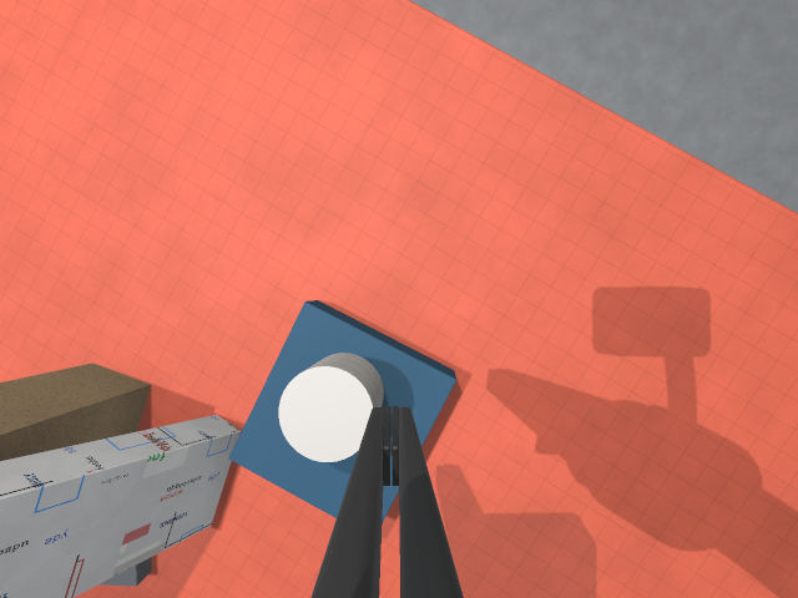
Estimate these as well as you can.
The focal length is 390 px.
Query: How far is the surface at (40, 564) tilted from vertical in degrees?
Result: 20
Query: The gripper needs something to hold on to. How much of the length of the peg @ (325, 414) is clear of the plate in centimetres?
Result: 4.5
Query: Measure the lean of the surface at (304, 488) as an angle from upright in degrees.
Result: 90
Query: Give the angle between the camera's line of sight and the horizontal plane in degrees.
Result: 85
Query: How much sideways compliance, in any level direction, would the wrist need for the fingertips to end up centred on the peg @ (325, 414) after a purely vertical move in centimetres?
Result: 4.4
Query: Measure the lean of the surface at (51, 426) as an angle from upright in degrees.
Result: 0
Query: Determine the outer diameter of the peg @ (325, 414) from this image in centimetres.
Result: 5.1
